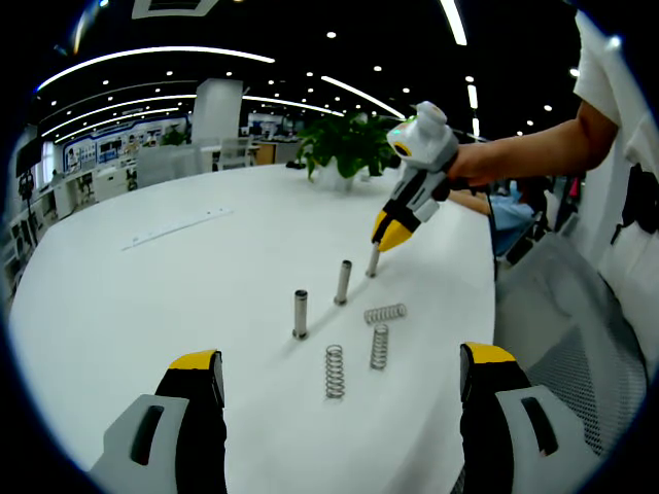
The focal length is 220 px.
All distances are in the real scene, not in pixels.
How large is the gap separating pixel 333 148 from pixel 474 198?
30.25 inches

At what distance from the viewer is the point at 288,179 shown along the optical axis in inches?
34.02

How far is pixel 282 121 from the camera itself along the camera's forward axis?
552.1cm

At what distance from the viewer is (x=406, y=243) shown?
458 mm

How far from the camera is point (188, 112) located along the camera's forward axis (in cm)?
401.2

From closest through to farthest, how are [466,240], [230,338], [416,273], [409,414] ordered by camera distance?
[409,414], [230,338], [416,273], [466,240]

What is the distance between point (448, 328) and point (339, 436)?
193mm

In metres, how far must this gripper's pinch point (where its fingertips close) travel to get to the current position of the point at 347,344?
0.11

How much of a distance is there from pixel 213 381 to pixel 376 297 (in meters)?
0.24

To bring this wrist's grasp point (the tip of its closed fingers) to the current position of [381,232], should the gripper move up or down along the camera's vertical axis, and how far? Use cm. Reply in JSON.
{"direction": "up", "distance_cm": 8.5}

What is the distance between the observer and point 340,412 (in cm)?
14.8

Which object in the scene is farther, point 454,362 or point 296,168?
point 296,168

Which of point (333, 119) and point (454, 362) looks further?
point (333, 119)

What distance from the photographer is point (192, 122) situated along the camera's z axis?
3.89m

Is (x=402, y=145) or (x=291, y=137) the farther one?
(x=291, y=137)

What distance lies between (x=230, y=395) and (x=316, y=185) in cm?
77.2

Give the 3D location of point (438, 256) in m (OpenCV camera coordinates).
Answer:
(0.210, 0.013, 0.424)

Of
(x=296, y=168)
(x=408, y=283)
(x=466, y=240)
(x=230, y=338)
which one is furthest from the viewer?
(x=296, y=168)

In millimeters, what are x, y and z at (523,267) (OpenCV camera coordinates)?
(360, 32, 309)

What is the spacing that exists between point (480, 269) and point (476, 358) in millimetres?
408

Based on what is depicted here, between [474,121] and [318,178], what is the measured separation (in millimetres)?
5747

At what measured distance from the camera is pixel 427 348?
0.22 m

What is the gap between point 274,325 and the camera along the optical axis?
0.22m

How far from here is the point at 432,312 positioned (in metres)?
0.27

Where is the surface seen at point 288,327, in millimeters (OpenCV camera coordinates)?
(-54, 85, 225)

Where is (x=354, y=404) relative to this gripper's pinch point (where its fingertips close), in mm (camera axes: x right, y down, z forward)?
(11, 76, 40)

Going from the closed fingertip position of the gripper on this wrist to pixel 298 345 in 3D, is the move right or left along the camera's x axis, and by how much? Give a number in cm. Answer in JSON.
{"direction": "left", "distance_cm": 4.4}
